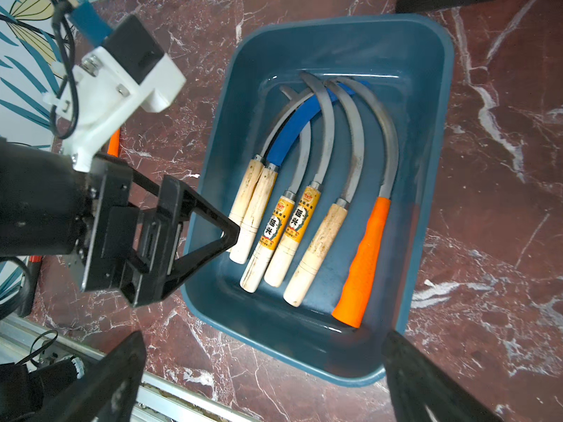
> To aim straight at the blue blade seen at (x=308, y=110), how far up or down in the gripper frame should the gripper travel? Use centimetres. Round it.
In the gripper frame, the vertical correction needed to align with the blue blade seen at (x=308, y=110) is 5 cm up.
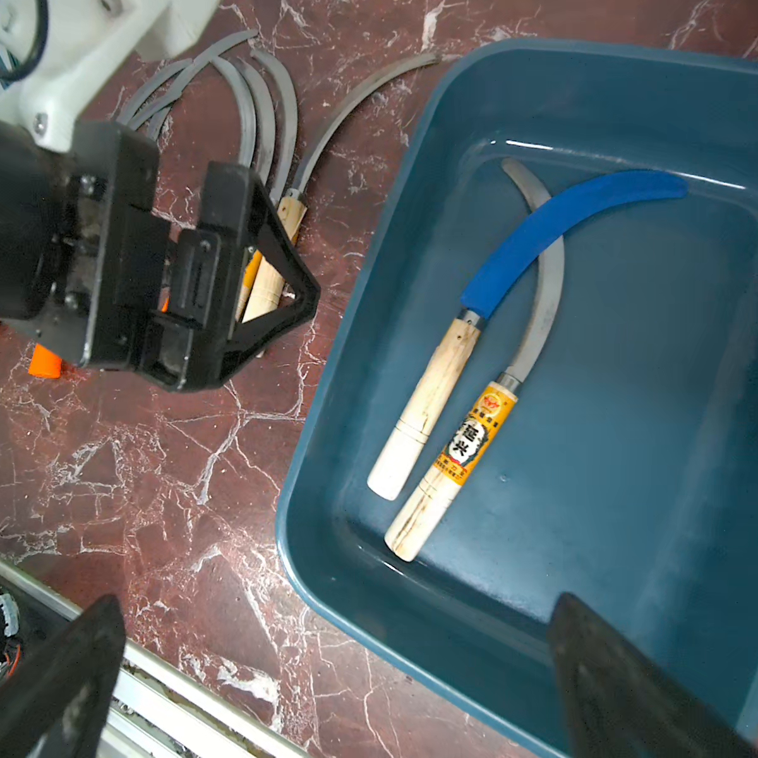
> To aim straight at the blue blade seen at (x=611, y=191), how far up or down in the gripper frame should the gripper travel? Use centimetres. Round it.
In the gripper frame, the vertical correction needed to align with the blue blade is 6 cm up.
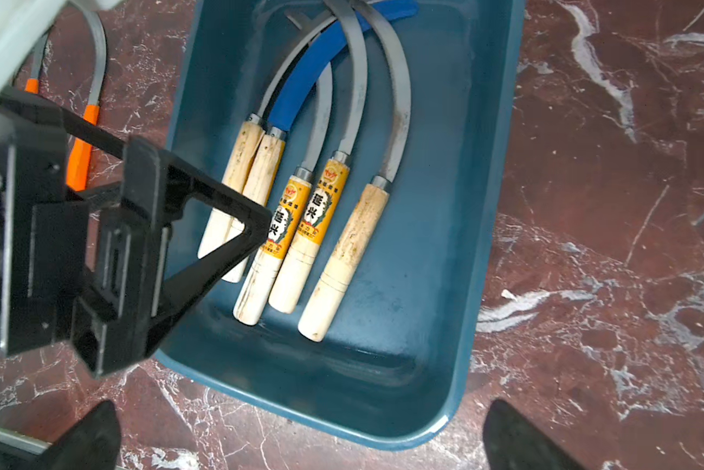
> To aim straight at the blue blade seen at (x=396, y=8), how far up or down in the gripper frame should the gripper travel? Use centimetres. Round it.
In the gripper frame, the vertical correction needed to align with the blue blade seen at (x=396, y=8) is 9 cm up.
